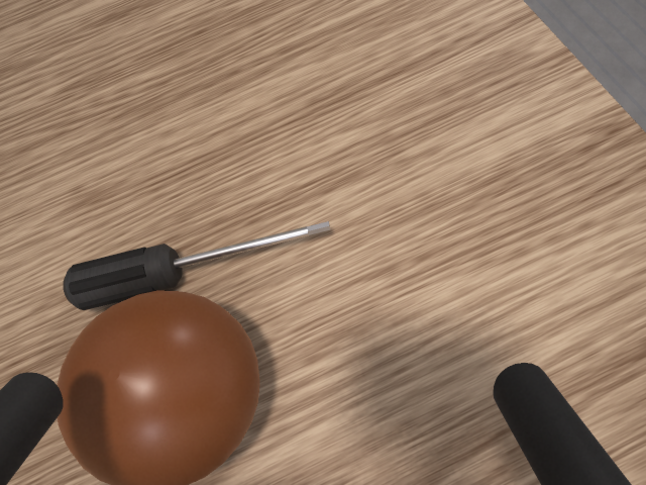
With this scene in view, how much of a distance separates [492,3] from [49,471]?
309 millimetres

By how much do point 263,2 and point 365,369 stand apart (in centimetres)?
21.9

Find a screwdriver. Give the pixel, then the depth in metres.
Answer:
[151, 269], 0.198 metres

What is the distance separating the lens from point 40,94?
0.273 m

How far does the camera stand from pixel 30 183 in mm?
249

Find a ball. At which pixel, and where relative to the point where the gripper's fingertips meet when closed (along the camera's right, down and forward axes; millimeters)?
(157, 390), offset (-36, 6, 20)

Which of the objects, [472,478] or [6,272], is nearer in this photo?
[472,478]

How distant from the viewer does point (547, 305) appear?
0.629ft

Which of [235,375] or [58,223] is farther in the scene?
[58,223]

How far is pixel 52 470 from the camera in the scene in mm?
192

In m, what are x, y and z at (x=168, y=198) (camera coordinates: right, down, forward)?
(-0.077, -0.022, 0.235)

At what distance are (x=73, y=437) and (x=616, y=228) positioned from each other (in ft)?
0.713

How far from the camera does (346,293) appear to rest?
0.204 meters

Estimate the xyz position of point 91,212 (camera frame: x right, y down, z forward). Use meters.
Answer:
(-0.117, -0.015, 0.237)

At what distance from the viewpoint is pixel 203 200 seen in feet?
0.760

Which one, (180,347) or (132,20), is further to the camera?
(132,20)

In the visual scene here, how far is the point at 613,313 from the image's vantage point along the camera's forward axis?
0.615 ft

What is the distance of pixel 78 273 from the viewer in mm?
202
